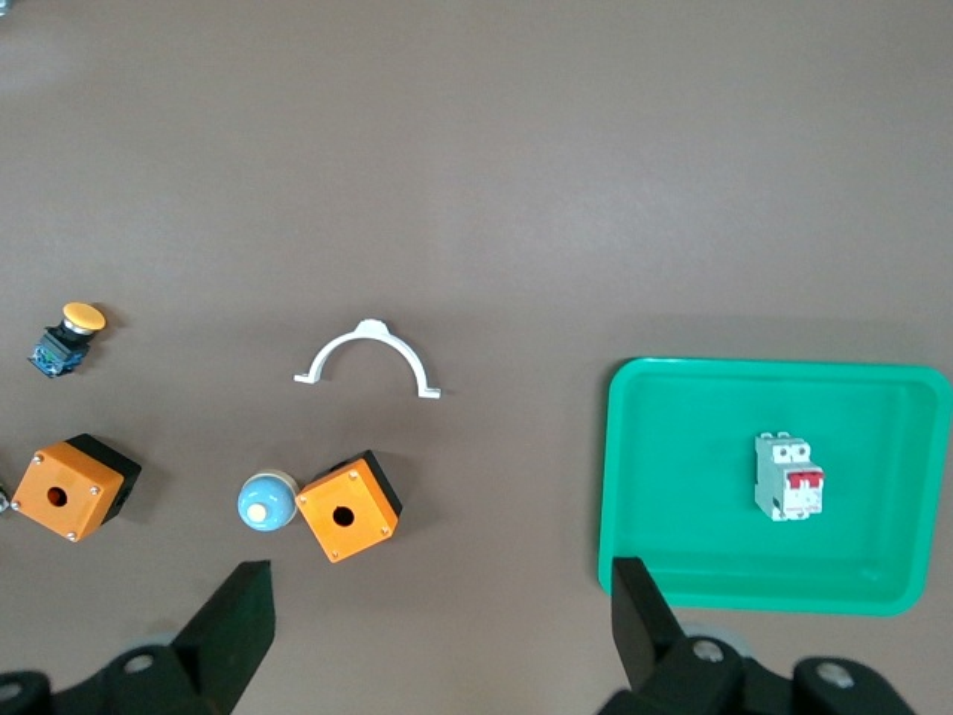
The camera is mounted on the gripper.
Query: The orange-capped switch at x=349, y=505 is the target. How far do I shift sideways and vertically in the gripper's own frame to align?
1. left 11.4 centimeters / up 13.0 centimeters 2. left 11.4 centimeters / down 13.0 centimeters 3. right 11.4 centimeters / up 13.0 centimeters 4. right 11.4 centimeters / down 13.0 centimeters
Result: 2.
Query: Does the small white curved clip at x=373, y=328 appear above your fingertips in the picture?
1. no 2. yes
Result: 2.
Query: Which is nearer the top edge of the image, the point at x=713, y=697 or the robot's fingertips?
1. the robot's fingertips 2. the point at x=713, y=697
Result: 1.
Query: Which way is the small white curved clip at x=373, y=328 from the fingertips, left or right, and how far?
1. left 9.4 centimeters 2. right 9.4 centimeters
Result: 1.
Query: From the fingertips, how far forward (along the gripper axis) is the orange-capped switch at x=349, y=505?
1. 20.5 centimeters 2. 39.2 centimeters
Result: 2.
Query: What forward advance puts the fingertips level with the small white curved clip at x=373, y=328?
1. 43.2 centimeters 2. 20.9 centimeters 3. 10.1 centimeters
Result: 1.
